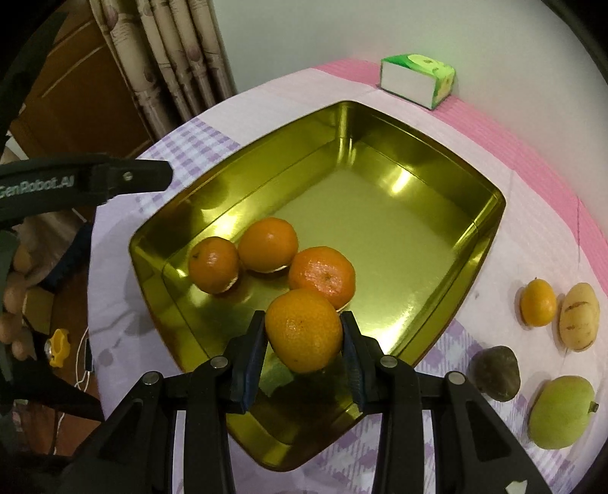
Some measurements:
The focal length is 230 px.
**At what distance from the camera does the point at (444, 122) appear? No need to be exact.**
10 in

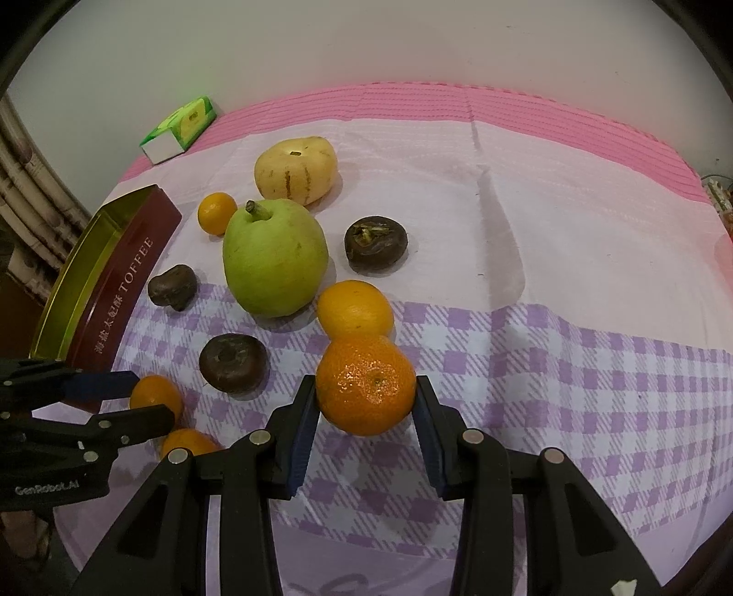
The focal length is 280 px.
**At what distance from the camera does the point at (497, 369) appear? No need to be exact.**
5 in

